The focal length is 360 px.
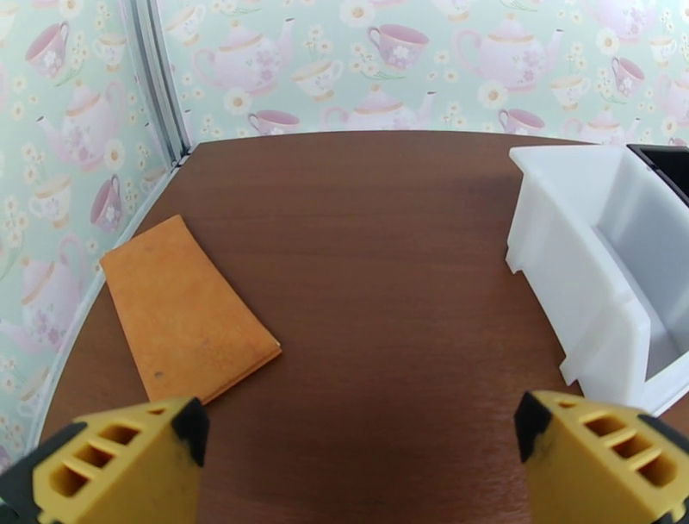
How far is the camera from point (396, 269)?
24.7 centimetres

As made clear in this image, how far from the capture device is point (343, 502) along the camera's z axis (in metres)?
0.141

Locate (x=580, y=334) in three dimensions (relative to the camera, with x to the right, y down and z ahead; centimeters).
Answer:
(12.7, 4.6, 16.5)

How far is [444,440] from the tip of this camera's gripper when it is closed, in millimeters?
96

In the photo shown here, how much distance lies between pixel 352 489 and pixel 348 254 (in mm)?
162

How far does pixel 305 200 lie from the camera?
0.313 m

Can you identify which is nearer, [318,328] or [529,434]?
[529,434]

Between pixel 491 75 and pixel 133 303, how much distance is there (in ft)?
1.396

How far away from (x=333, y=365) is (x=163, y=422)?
0.135 m

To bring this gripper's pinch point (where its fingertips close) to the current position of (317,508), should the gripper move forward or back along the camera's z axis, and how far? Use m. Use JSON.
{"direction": "forward", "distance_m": 0.048}

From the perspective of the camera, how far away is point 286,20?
33.6cm

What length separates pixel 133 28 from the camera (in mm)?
307

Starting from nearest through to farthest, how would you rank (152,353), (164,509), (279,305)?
1. (164,509)
2. (152,353)
3. (279,305)

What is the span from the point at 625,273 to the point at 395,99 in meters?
0.313

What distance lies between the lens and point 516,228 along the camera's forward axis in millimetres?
225

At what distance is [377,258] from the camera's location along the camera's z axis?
256 millimetres

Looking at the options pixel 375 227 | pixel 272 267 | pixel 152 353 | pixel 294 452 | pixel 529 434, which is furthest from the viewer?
pixel 375 227

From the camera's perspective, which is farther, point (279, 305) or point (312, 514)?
point (279, 305)

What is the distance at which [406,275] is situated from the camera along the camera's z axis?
0.243 m

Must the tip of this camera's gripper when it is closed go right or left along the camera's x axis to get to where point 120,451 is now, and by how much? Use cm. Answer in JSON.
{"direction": "left", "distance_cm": 5.1}

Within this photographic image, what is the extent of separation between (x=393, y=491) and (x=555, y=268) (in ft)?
0.503

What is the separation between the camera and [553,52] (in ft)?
1.071

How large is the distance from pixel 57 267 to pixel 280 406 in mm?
272

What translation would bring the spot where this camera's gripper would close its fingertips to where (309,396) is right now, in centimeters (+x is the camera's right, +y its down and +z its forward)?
(-2.5, 3.1, 9.4)

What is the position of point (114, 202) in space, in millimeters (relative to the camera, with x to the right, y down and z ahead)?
(-276, -56, 347)

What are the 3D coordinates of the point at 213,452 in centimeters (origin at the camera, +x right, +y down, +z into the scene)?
(-7.4, 10.8, 16.0)

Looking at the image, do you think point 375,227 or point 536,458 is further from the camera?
point 375,227
